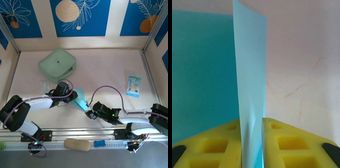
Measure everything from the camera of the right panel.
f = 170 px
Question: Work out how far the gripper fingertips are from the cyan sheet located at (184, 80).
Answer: about 5 centimetres

